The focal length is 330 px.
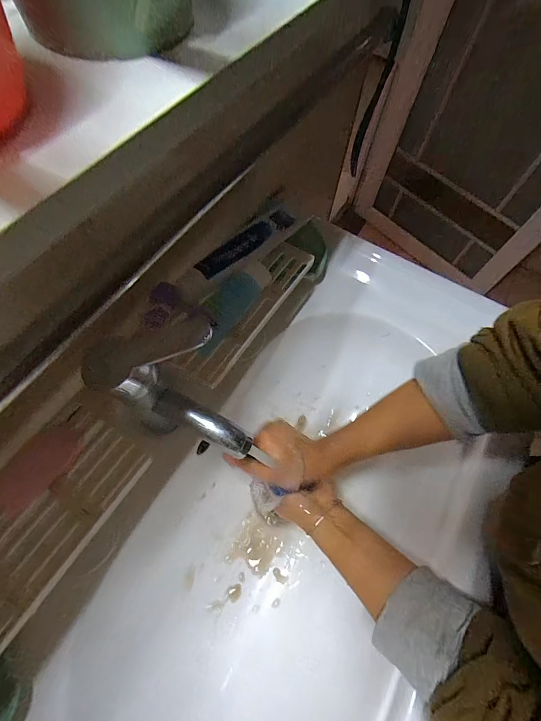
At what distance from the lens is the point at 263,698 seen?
36.8 cm

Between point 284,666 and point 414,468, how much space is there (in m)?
0.288

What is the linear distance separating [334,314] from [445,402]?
232mm

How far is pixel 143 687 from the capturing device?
34.8 cm

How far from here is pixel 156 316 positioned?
1.184 ft

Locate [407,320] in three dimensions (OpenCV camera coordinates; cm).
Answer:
(20.4, -5.9, 48.9)

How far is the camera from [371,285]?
19.86 inches

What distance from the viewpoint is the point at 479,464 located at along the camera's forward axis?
0.392 metres

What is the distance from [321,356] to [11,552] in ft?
1.382

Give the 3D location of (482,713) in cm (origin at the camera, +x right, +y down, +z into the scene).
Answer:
(13.7, 22.8, 21.2)

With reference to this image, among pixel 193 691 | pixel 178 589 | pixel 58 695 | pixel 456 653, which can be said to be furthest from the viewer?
pixel 178 589

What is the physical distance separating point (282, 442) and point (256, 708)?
0.960 feet

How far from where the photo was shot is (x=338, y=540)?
334mm

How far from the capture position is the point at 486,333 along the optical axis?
288 mm

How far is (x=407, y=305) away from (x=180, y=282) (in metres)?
0.331

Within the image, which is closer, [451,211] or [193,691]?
[193,691]

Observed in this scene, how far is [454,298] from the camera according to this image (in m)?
0.485

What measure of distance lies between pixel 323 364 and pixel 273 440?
19.8 cm

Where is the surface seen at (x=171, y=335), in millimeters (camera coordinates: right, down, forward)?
(-110, -27, 365)

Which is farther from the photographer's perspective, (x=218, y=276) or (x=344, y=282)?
(x=344, y=282)

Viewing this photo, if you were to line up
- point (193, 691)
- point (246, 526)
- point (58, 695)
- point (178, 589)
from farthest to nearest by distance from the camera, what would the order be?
point (246, 526) → point (178, 589) → point (193, 691) → point (58, 695)

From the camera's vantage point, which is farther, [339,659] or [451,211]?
[451,211]

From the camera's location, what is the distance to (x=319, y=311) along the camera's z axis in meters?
0.500
